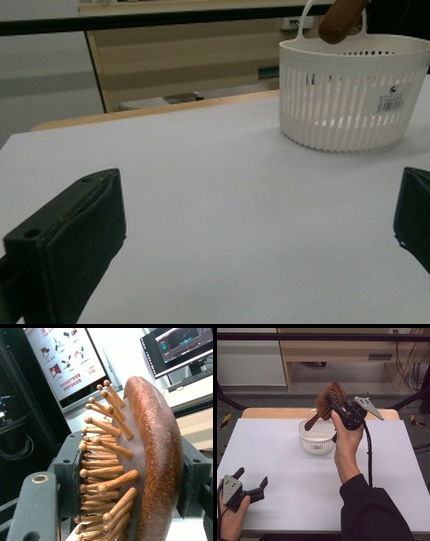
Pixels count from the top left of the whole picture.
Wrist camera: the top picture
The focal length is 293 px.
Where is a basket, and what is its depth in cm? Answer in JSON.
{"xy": [355, 95], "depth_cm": 27.7}
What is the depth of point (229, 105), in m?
0.451
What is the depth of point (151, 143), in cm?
34.6
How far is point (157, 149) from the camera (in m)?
0.334
